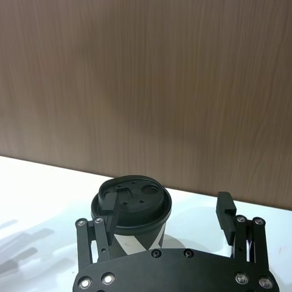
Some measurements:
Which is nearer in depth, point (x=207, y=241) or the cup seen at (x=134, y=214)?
It's the cup seen at (x=134, y=214).
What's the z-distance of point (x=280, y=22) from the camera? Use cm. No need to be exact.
Point (x=280, y=22) sits about 31cm away.
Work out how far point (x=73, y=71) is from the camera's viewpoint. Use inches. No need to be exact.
Roughly 18in.
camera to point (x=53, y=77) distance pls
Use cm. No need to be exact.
Roughly 47cm from the viewpoint.
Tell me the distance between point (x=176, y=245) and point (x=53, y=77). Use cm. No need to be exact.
Around 38cm, point to point.
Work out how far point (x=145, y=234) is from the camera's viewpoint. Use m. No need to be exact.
0.23m.
